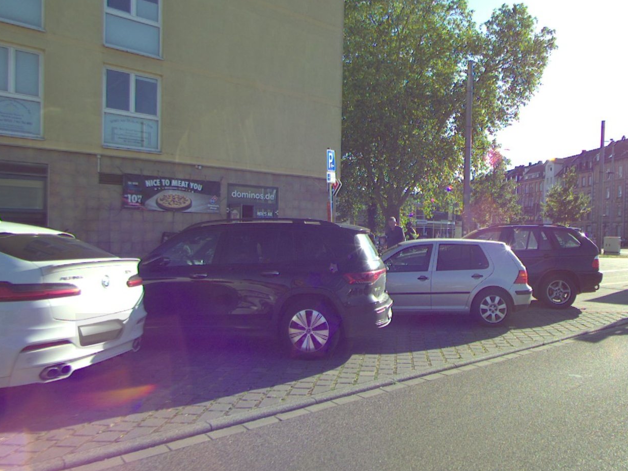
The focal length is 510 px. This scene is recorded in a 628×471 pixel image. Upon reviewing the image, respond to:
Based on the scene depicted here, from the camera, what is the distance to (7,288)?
4147 mm

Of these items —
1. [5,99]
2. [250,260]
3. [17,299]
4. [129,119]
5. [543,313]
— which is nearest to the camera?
[17,299]

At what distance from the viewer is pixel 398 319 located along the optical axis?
28.8 ft

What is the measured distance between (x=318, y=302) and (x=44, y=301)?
2.87m

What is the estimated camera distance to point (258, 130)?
1752 cm

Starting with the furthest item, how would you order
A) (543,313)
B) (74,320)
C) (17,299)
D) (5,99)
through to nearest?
(5,99), (543,313), (74,320), (17,299)

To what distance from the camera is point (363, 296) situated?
605 cm

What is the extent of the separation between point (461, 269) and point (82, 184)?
11.0 meters

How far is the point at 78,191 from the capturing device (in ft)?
47.6

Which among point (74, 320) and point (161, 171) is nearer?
point (74, 320)

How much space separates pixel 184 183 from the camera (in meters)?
16.1

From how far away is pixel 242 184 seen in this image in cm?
1743

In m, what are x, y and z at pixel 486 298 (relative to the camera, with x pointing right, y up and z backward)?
(2.94, -1.03, -8.35)

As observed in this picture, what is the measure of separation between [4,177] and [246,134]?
685 cm

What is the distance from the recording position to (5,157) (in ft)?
44.5

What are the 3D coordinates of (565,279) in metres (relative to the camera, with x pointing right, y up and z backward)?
(5.22, -0.87, -10.01)

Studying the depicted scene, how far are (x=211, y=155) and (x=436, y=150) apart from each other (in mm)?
16574

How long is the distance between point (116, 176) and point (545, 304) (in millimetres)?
11917

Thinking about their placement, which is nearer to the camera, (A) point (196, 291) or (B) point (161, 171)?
(A) point (196, 291)

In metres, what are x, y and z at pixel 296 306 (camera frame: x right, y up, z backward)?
(-0.20, -0.82, -6.11)

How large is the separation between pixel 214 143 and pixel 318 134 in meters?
4.14

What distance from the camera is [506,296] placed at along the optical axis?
8.05 meters
